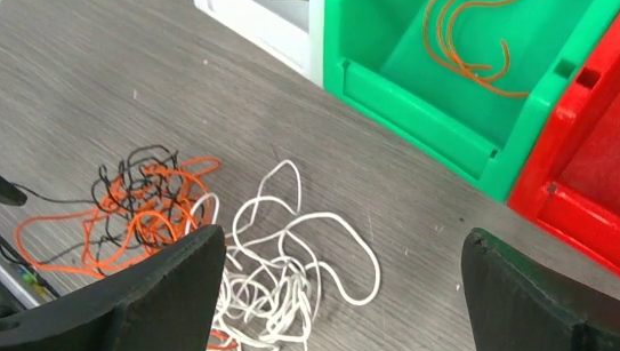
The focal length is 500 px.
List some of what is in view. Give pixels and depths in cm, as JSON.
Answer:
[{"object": "green plastic bin", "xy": [408, 116], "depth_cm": 25.2}, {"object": "white plastic bin", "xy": [254, 22], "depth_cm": 30.7}, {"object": "grey wood-grain table", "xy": [99, 70], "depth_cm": 42.2}]

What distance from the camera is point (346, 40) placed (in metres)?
0.258

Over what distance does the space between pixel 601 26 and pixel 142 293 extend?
18.4 cm

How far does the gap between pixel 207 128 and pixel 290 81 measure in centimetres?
7.2

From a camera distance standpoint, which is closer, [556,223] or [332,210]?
[556,223]

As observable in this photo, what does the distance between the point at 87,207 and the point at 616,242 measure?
1.213 feet

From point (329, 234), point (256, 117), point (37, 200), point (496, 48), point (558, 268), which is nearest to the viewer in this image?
point (558, 268)

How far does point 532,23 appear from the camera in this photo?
264mm

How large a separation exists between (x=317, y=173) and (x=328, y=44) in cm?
8.8

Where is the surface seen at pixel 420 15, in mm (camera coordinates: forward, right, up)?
(294, 67, 97)

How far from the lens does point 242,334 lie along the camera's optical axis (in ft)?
1.056

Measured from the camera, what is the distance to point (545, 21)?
10.27 inches

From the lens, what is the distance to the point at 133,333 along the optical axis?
0.296 ft

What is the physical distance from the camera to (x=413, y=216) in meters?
0.283

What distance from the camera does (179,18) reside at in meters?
0.390

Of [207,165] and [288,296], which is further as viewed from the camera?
[207,165]

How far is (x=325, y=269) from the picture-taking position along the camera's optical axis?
30.4cm

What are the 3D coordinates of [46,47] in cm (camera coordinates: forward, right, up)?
(46.0, -23.5, 11.5)
